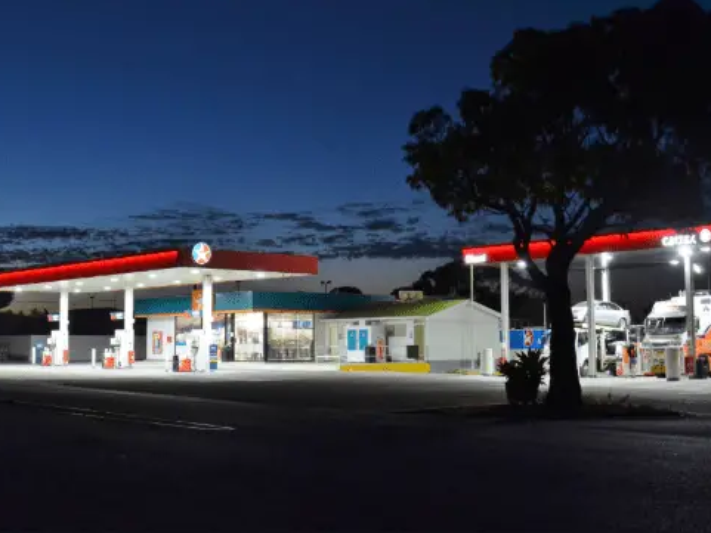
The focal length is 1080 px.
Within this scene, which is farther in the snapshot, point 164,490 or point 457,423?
point 457,423

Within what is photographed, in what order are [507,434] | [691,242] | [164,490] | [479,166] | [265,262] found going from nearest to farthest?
[164,490] < [507,434] < [479,166] < [691,242] < [265,262]

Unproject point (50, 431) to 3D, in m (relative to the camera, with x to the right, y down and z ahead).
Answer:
(-5.10, 2.78, 18.25)

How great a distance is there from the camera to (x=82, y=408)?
24446 mm

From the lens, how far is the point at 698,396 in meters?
28.0

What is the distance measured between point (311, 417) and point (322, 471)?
9.27m

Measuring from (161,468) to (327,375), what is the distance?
99.4 ft

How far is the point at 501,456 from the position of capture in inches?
572

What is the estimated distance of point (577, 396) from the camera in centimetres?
2350

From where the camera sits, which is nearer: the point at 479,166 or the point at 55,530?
the point at 55,530

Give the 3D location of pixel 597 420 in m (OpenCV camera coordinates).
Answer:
(4.84, 3.07, 21.34)

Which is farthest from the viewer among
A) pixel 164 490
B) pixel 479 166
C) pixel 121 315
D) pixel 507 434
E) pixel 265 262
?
pixel 121 315

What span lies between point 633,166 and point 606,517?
13960 mm

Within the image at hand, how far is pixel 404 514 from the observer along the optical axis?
9797mm

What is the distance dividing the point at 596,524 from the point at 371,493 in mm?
2701

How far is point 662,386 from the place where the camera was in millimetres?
33083

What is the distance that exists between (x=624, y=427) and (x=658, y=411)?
3389 mm

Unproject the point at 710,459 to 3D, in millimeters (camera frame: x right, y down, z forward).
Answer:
(4641, 2535, 13920)

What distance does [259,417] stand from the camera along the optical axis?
21916 millimetres

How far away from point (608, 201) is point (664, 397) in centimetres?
681

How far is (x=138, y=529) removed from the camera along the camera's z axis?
9.09 m

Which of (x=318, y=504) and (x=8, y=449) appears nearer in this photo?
(x=318, y=504)

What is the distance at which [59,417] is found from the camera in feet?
71.0
